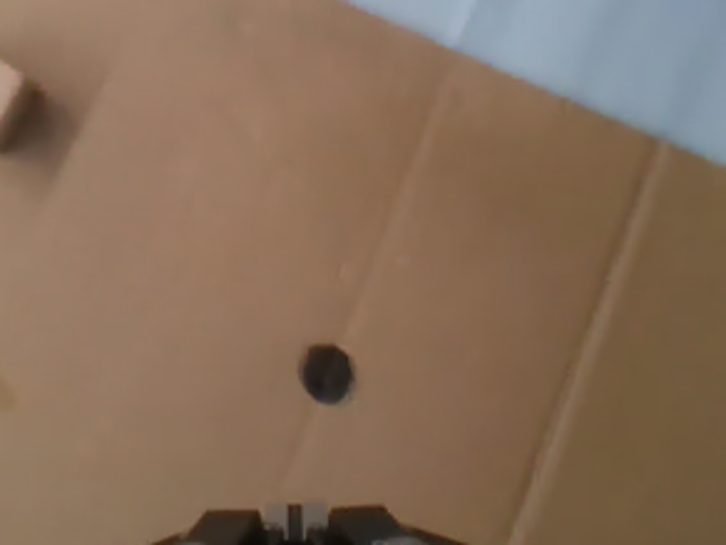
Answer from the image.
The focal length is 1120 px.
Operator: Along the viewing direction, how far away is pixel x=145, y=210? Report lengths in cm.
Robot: Approximately 41.3 cm
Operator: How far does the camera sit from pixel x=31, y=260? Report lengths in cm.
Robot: Approximately 40.9 cm
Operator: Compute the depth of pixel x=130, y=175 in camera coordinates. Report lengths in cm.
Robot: Approximately 41.3 cm
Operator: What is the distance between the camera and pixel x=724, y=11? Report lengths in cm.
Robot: Approximately 44.3 cm
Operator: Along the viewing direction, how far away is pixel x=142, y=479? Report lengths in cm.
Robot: Approximately 41.4 cm
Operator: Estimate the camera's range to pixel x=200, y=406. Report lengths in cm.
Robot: Approximately 41.6 cm
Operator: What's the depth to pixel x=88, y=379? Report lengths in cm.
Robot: Approximately 41.2 cm
